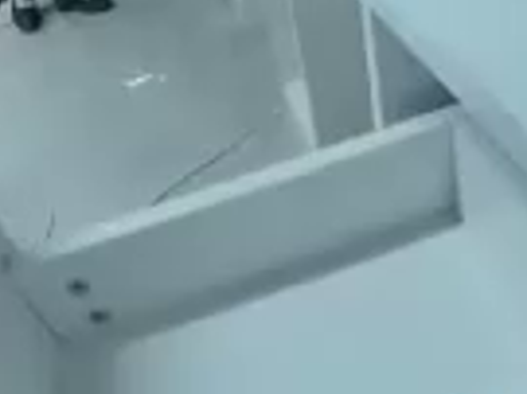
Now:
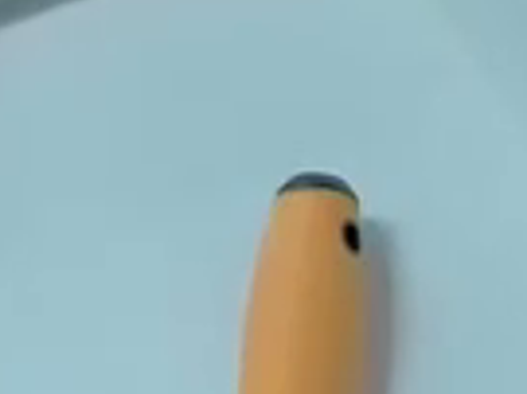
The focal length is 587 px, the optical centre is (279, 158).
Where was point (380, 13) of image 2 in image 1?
[476, 299]
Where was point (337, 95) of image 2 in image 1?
[459, 351]
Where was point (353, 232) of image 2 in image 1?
out of view
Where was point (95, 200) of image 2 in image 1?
out of view
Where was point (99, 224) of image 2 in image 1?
out of view
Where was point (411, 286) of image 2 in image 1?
out of view
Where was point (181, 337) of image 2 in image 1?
out of view
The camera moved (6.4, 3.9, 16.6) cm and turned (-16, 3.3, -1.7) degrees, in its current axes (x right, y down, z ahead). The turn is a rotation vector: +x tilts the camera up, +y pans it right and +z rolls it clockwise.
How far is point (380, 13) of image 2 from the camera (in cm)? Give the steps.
Match in image 1: (476, 299)
Lens distortion: too large to triangulate
Depth ~ 19.4 cm
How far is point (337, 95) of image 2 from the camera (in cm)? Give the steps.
Match in image 1: (459, 351)
Lens distortion: too large to triangulate
Depth ~ 17.9 cm
